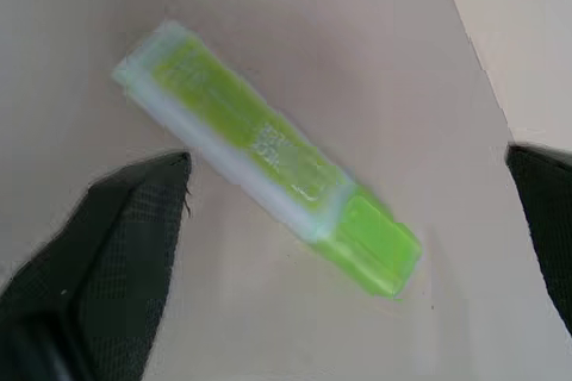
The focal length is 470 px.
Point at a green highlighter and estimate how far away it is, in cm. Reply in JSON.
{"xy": [172, 74], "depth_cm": 14.9}
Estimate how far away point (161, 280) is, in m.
0.084
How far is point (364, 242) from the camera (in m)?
0.178
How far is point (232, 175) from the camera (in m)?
0.158
